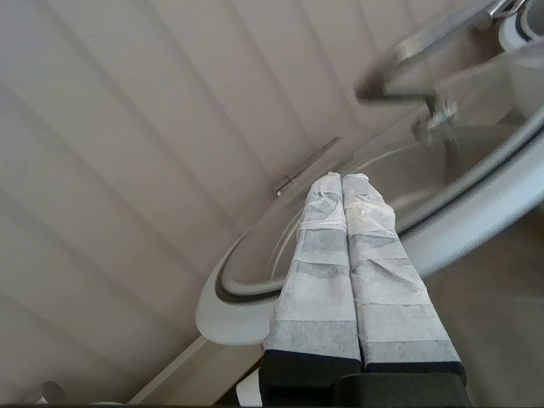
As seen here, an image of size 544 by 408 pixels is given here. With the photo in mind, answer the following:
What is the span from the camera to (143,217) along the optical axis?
45.1cm

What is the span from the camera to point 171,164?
0.444 metres

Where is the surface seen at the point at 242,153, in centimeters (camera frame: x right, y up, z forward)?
(-3.5, 6.2, 47.6)

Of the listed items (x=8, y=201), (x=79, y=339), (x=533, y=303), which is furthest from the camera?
(x=79, y=339)

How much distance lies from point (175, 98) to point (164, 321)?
0.924 feet

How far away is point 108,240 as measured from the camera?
44.2 centimetres

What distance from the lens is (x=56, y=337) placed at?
452 mm

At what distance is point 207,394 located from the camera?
1.517 ft

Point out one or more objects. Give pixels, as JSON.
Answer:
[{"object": "lid", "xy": [524, 180]}]

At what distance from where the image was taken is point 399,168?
444mm

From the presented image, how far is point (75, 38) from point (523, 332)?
490 millimetres

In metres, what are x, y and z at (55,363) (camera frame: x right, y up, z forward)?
(-0.249, -0.186, 0.461)

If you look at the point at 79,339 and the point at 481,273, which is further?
the point at 79,339

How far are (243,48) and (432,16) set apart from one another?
295mm

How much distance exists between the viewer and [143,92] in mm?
407

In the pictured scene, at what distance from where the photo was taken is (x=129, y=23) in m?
0.381

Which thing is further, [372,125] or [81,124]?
[372,125]

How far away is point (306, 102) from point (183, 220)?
214 mm
